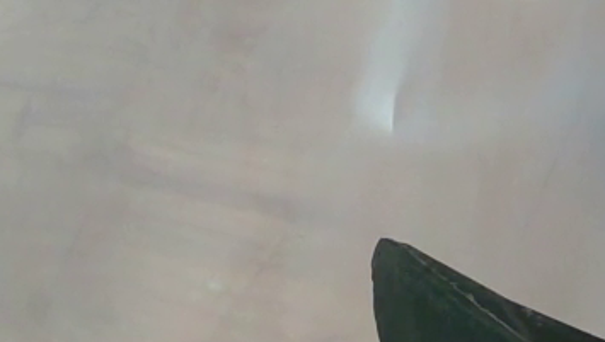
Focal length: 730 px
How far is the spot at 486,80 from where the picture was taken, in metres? About 0.407m
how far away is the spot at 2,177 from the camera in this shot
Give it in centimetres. About 49.2cm
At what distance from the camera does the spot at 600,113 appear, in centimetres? About 37.1cm
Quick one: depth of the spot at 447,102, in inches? About 16.4in
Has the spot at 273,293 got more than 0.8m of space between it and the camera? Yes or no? No
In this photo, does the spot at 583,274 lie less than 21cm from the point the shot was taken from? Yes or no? No
